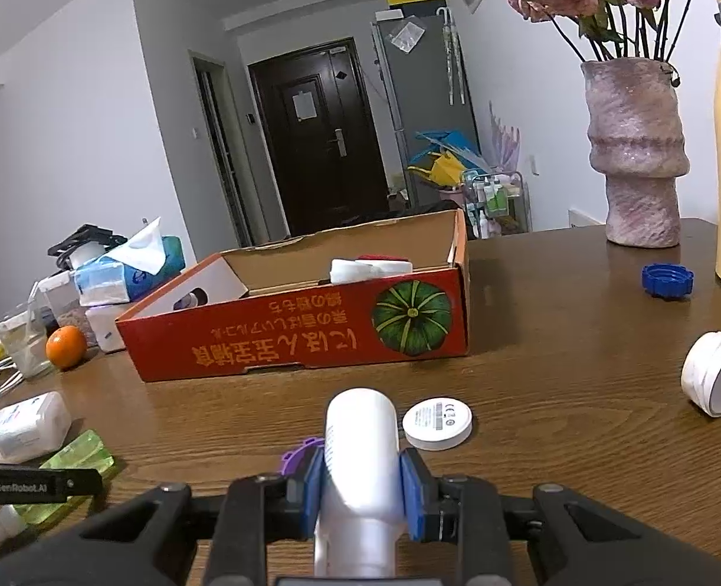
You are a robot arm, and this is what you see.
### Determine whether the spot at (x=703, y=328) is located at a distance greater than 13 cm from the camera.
yes

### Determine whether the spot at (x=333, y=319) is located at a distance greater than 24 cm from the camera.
yes

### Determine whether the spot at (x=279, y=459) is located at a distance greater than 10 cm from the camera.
yes

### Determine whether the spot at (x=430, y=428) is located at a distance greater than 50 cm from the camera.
no

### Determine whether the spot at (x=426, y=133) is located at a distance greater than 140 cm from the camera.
yes

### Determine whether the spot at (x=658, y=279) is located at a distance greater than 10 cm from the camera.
yes

